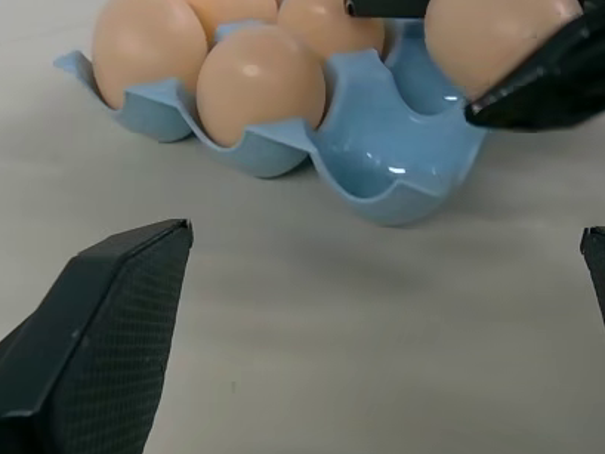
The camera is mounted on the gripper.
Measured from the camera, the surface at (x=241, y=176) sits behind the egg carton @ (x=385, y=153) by 0.034 m.
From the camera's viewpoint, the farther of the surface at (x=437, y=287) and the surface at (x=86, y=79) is the surface at (x=86, y=79).
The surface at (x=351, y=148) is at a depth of 0.196 m.
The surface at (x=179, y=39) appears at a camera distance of 0.204 m.
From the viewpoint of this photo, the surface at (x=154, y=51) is 0.201 m away.
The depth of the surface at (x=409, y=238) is 0.196 m.
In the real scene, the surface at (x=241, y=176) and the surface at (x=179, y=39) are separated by 0.055 m, point to point.
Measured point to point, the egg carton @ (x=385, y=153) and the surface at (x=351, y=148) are 0.012 m apart.
